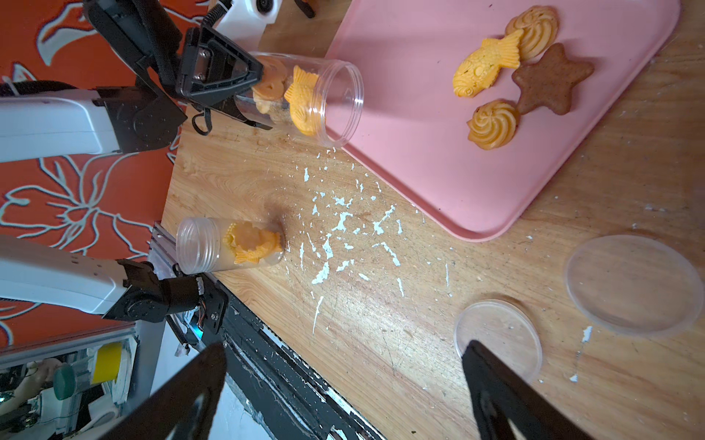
If you reflected this image in a mirror held along its bottom edge, would the reflection show the smaller lid at 497,336 to the left or right of the cookies?
a) left
b) right
Answer: b) right
Would a left-to-right scan of this photo reach the smaller lid at 497,336 before the larger lid at 633,283?
a) no
b) yes
Answer: b) yes
Turning the picture 90 degrees anticlockwise into portrait, which half would hold the larger lid at 633,283, the bottom or top?
a) top
b) bottom
Answer: a) top
If the image gets a direction arrow showing which way the gripper must move to reach the cookies, does it point right or left?
a) right
b) left
Answer: b) left
In a y-up frame laid over the photo, is the y component of the offset vector from the larger lid at 633,283 toward the cookies negative or positive?
a) negative
b) positive
Answer: b) positive
